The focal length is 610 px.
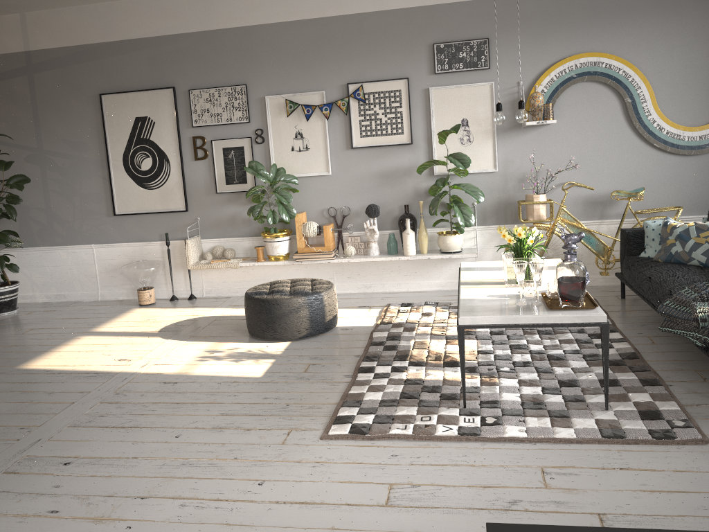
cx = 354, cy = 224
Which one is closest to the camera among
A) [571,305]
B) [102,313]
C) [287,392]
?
[571,305]

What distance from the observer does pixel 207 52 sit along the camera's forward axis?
5.94 m

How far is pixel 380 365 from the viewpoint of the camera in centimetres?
386

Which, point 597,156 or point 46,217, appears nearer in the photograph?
point 597,156

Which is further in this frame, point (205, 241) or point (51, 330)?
point (205, 241)

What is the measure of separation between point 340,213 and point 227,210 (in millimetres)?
1149

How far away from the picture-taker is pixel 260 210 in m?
5.58

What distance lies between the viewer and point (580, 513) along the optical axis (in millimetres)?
2258

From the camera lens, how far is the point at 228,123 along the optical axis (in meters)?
5.97

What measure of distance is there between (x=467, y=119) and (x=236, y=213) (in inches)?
95.3

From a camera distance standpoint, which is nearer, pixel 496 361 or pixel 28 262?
pixel 496 361

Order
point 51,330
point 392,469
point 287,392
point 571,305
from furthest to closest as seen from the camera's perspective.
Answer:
point 51,330 → point 287,392 → point 571,305 → point 392,469

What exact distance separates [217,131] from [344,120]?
1274mm

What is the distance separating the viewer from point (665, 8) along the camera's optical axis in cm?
519

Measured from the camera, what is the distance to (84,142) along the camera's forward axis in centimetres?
629

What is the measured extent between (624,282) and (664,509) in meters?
2.81

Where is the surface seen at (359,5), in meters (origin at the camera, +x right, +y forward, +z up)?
(0.05, 5.63, 2.00)

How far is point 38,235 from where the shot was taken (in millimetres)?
6529

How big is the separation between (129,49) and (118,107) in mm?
577

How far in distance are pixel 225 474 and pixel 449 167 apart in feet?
12.0

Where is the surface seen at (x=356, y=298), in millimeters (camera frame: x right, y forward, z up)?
(16, 5755, -696)

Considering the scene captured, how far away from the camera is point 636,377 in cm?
341

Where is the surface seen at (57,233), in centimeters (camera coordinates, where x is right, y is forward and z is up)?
(-314, 649, -10)
